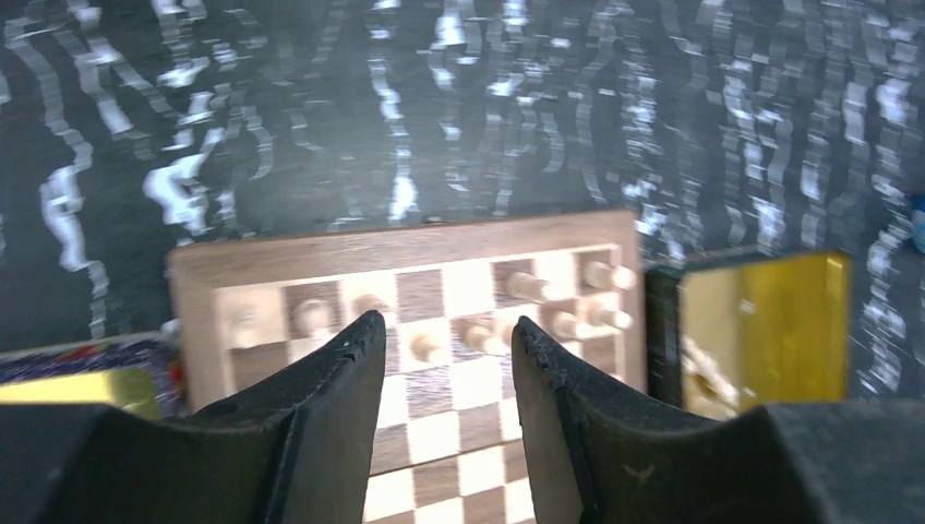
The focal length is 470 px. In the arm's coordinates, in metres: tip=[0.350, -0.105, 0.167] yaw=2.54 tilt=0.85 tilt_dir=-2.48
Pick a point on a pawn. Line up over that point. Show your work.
Pawn: at (528, 288)
Going straight down, the gripper lands at: (374, 281)
Offset right in the picture ~ 0.091 m
Offset up in the picture ~ -0.005 m
Picture right, in the arm's axes = (cos(yaw), sin(yaw)) = (cos(2.54), sin(2.54)) = (-0.824, 0.566)
Picture up, in the arm's axes = (-sin(yaw), cos(yaw)) = (-0.566, -0.824)
Move = offset right * picture right + offset up * picture up = 0.091 * (-0.824, 0.566) + (-0.005) * (-0.566, -0.824) = (-0.072, 0.056) m
Goal = tip + move = (0.350, -0.105) + (-0.072, 0.056) = (0.278, -0.049) m
Length of the move = sqrt((-0.072)**2 + 0.056**2) = 0.091 m
Lined up to begin with (within 0.02 m)? 0.091 >= 0.02, so no
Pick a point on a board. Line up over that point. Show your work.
Board: at (451, 278)
Going straight down, the gripper lands at: (374, 281)
Offset right in the picture ~ 0.046 m
Offset up in the picture ~ 0.000 m
Picture right, in the arm's axes = (cos(yaw), sin(yaw)) = (cos(2.54), sin(2.54)) = (-0.824, 0.566)
Picture up, in the arm's axes = (-sin(yaw), cos(yaw)) = (-0.566, -0.824)
Move = offset right * picture right + offset up * picture up = 0.046 * (-0.824, 0.566) + 0.000 * (-0.566, -0.824) = (-0.038, 0.026) m
Goal = tip + move = (0.350, -0.105) + (-0.038, 0.026) = (0.312, -0.079) m
Length of the move = sqrt((-0.038)**2 + 0.026**2) = 0.046 m
Lined up to begin with (within 0.02 m)? 0.046 >= 0.02, so no
